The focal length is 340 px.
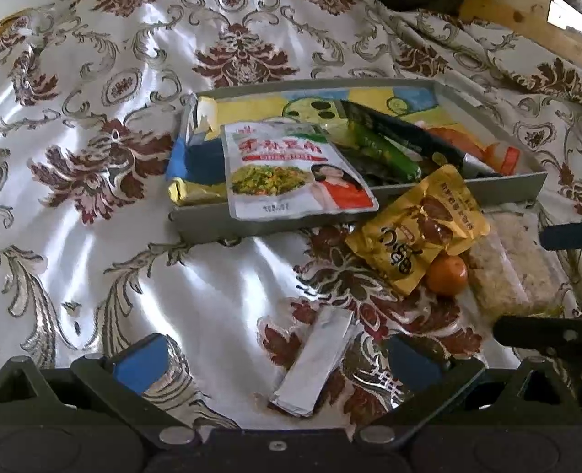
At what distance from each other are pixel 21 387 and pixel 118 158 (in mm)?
255

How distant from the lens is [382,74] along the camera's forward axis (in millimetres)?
489

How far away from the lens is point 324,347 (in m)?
0.187

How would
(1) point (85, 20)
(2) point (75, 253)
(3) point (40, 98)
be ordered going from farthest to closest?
(1) point (85, 20), (3) point (40, 98), (2) point (75, 253)

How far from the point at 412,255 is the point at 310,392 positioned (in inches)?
4.82

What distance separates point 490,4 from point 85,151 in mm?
793

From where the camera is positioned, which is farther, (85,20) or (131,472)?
(85,20)

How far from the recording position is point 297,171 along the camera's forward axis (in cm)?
24.4

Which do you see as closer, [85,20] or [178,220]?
[178,220]

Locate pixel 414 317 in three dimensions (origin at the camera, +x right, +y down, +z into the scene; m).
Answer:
(0.084, 0.054, 0.216)

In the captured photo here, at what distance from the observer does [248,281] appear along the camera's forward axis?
0.216 m

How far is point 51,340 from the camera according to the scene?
0.489ft

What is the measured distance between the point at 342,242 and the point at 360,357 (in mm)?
94

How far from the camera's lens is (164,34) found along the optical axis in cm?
44.4

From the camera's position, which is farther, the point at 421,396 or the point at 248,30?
the point at 248,30

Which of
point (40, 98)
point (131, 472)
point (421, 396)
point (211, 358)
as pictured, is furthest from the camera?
point (40, 98)

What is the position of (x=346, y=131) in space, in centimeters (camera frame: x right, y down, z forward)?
(6.2, -11.7, 36.7)

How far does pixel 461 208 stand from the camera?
0.763ft

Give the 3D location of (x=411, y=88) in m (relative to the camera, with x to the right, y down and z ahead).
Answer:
(0.174, -0.215, 0.441)

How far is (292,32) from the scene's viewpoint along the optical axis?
525 mm

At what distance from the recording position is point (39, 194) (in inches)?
9.19

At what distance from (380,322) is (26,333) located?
0.705 ft

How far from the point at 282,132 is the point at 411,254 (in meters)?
0.152
